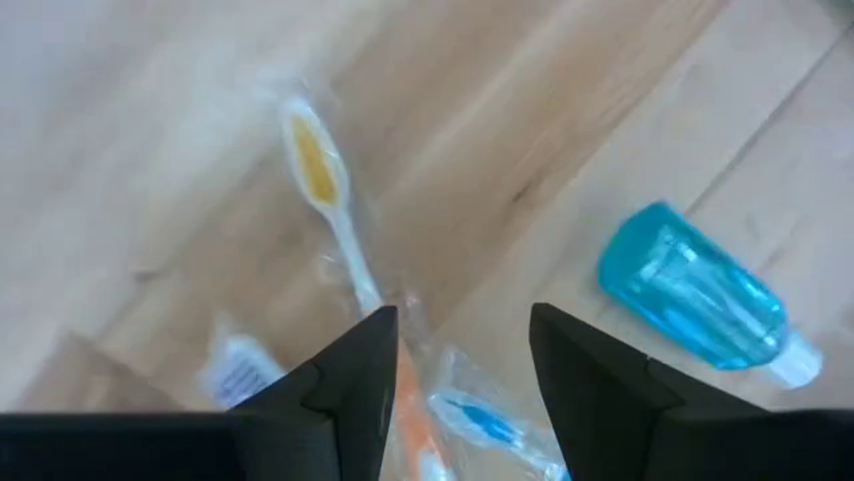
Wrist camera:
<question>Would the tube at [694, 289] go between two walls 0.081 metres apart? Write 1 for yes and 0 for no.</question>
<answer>1</answer>
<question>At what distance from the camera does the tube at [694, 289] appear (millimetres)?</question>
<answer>Estimated at 143 millimetres.</answer>
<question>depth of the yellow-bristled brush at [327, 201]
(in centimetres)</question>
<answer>Around 13.3 centimetres.</answer>
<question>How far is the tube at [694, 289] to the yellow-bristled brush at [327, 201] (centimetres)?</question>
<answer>Best guess: 12.4 centimetres.</answer>
